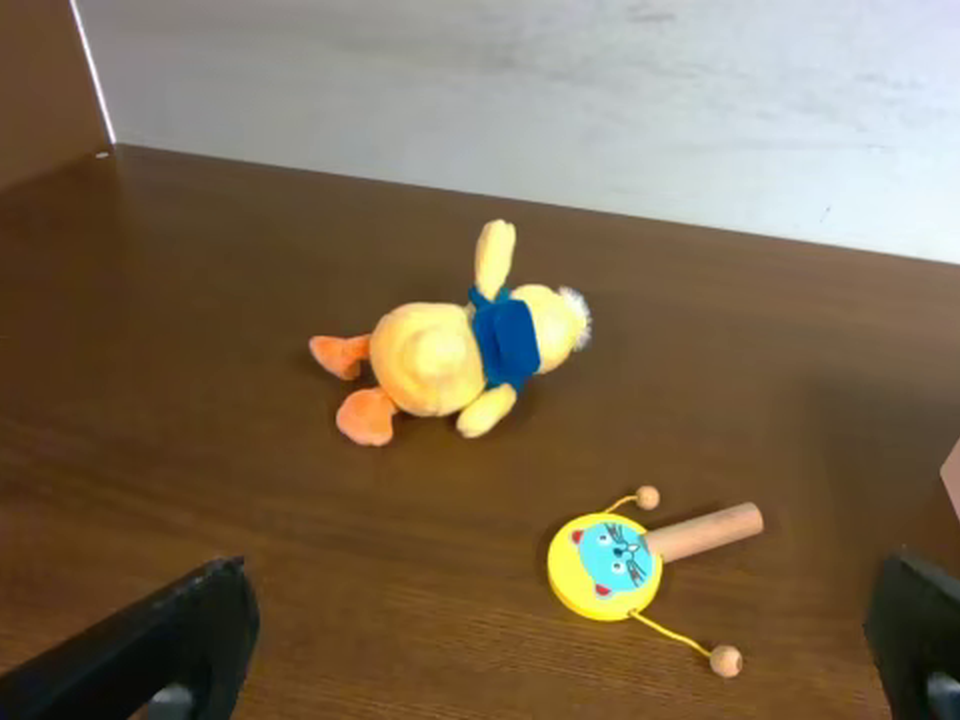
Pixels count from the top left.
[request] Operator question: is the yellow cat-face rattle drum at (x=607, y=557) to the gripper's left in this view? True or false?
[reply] False.
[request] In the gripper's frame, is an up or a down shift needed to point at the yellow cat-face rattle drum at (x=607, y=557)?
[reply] Down.
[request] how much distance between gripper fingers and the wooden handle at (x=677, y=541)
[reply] About 21.0 cm.
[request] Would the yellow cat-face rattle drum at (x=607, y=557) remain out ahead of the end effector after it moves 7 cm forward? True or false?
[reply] True.
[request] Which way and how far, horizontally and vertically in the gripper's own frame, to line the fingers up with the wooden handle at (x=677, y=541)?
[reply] Right 5.1 cm, down 13.0 cm.
